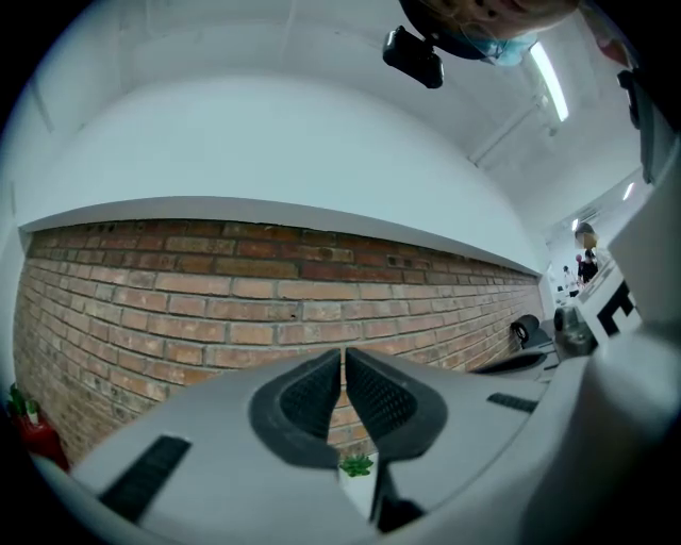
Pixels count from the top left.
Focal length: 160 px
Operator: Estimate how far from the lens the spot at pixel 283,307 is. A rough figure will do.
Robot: ~15 inches
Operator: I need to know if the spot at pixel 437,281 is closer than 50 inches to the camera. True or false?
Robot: True
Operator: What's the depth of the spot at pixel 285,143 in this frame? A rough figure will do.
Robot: ~15 inches
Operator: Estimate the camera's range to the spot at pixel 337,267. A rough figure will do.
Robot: ~19 inches
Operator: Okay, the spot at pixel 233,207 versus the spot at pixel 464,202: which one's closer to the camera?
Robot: The spot at pixel 233,207
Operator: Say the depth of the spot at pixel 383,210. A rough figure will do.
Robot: ~17 inches
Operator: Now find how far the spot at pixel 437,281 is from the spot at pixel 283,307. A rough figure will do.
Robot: ~23 inches
